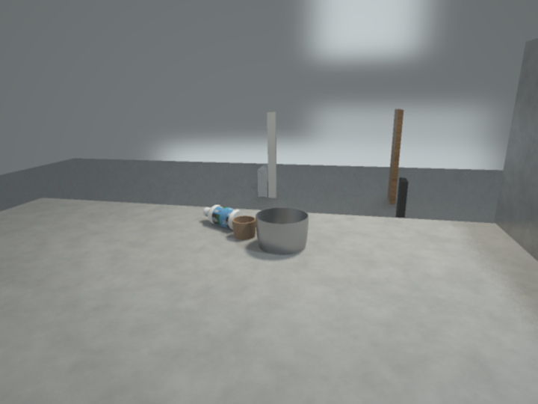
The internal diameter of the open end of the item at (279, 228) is 14 cm.
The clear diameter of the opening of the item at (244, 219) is 6 cm.
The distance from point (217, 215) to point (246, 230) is 14 cm.
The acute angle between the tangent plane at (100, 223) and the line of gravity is 90 deg.
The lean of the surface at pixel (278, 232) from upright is 2 deg.
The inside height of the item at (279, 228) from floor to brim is 9 cm.
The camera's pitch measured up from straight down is 74 deg.
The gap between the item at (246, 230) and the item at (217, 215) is 1 cm.
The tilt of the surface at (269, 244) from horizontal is 84 deg.
